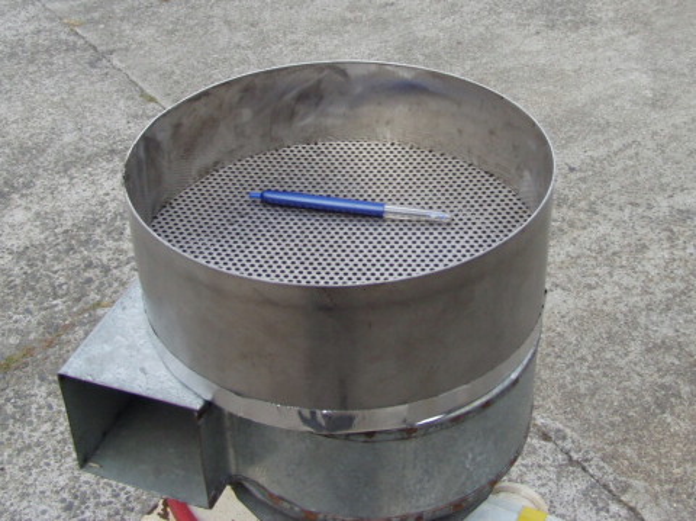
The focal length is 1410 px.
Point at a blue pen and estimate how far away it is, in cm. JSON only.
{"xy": [347, 205], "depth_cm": 100.2}
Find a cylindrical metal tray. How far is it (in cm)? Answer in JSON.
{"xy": [342, 269], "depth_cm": 95.0}
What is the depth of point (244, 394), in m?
0.913
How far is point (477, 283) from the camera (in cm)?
88.2
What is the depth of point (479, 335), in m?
0.910
